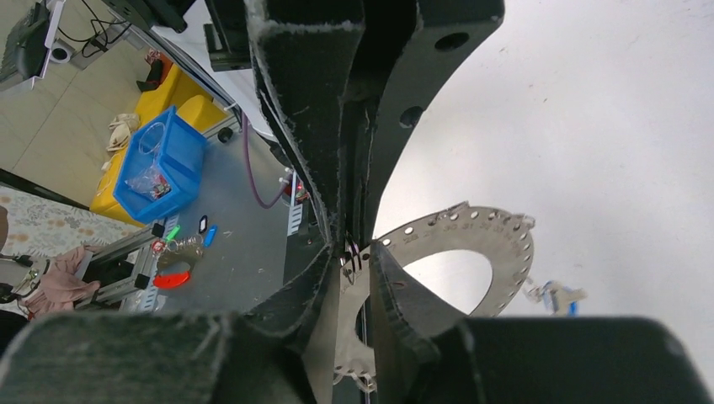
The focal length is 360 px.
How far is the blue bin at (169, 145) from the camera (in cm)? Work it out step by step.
Actual span ≈ 24.1 cm
Opposite edges: (124, 206), (199, 133)
Span in pixels = √((199 - 124)² + (206 - 133)²) = 105 px
Distance from the camera = focal length · actual span / span in pixels = 360 · 24.1 / 105 = 82.6 cm
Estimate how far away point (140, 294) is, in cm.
74.8
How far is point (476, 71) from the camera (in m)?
0.56
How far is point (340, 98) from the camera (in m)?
0.10
